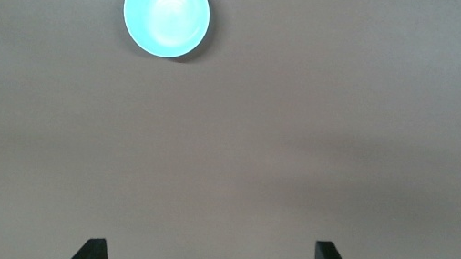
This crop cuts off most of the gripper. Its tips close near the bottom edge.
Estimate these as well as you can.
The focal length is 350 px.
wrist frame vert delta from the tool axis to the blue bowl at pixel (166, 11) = 17.9 centimetres up
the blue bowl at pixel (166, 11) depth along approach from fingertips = 38.8 centimetres
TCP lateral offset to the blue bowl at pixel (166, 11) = 9.3 centimetres left
